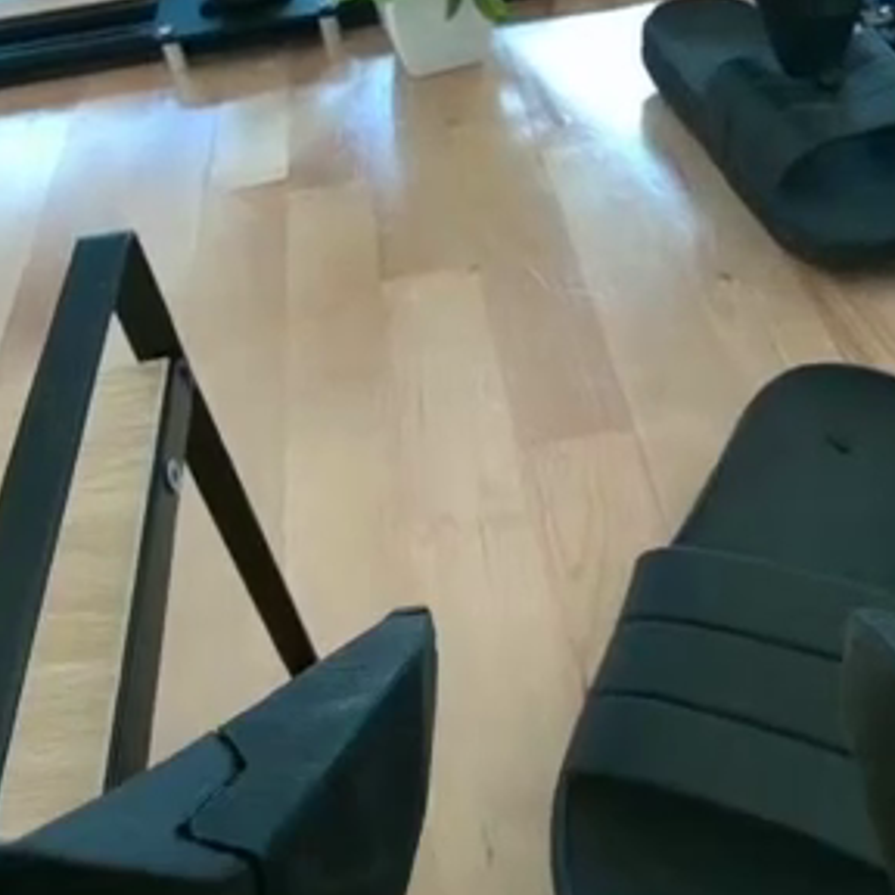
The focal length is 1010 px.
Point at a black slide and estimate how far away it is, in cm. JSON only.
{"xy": [846, 166], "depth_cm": 47.8}
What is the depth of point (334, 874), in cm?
7.5
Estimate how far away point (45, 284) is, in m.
0.525
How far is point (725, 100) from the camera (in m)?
0.500
